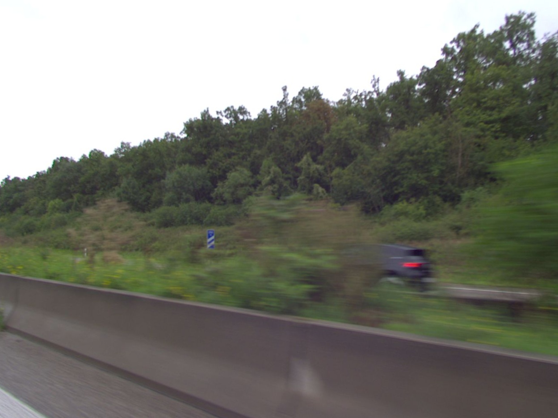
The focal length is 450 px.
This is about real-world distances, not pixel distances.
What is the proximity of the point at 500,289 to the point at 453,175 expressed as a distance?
3516 cm

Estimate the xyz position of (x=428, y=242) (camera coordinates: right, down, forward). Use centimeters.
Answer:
(940, 201, 2780)

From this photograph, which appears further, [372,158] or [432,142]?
[372,158]

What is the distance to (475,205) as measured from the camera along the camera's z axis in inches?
1228

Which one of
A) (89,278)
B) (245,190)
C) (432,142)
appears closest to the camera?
(89,278)

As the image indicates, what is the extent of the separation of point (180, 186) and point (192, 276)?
53.0 m

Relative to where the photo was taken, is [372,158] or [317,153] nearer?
[372,158]

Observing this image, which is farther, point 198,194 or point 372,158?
point 198,194

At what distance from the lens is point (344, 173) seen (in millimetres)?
42814

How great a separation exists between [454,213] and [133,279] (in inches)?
1141

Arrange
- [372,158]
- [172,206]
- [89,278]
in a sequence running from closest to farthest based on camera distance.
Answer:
1. [89,278]
2. [372,158]
3. [172,206]

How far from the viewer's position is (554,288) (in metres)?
3.54

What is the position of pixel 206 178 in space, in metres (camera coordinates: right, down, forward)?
(-9.93, -4.10, 61.60)

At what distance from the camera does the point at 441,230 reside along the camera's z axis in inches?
1102

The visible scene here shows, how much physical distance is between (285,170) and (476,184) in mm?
22274

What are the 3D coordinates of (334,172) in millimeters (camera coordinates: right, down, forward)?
(6531, -4191, 52689)

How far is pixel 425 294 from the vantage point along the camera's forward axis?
3792 millimetres

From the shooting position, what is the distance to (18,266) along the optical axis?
842 cm

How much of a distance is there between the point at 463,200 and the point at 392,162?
11.4m

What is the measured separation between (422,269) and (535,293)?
22.2 m

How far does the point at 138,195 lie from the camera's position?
72.0m

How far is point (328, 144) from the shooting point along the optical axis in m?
51.9

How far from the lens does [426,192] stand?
126 ft
